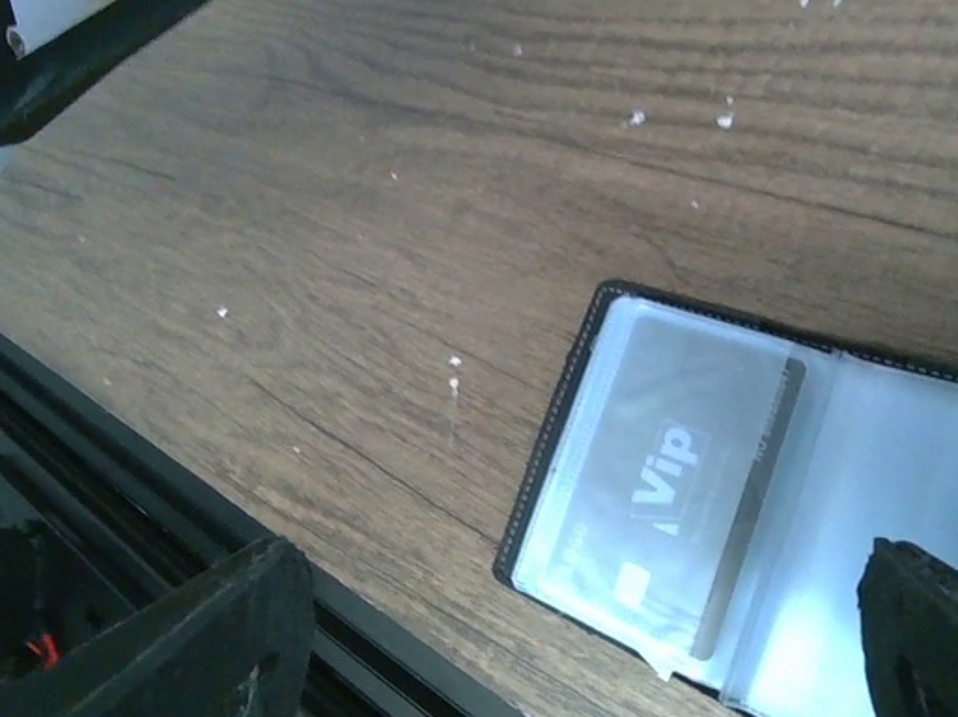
How far should the hand move laterally to line up with the dark grey Vip card at <684, 430>? No need to be exact.

29 mm right

What distance separates the shared card holder at <725, 458> from the camera? No need to be exact.

~203 mm

Where does the shared card holder at <725, 458> sit laterally compared with the fingertips? No need to be exact.

39 mm right

